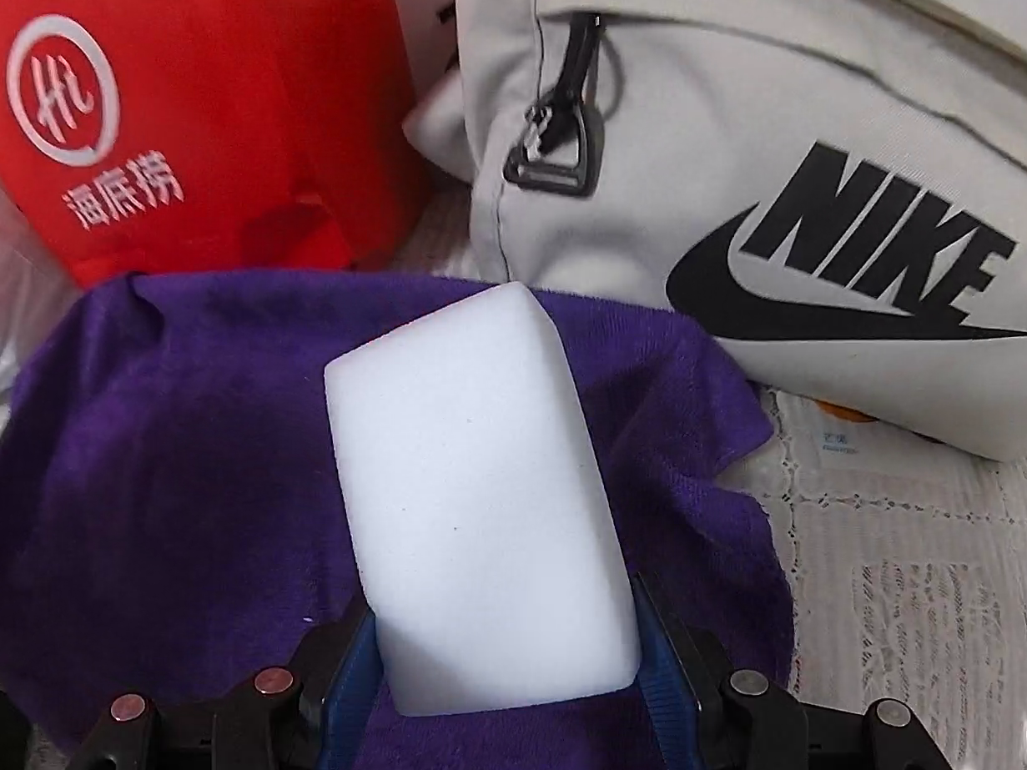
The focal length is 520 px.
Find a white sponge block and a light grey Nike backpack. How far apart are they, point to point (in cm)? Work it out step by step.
White sponge block: at (480, 510), depth: about 9.5 cm
Light grey Nike backpack: at (793, 176), depth: about 11.5 cm
Difference across the image: about 12.4 cm
Depth difference = 11.5 - 9.5 = 2.0 cm
Total distance = sqrt(difference across the image^2 + depth difference^2) = sqrt(12.4^2 + 2.0^2) = 12.6 cm
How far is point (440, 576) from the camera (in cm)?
9.6
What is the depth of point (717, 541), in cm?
11.5
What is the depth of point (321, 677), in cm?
7.6
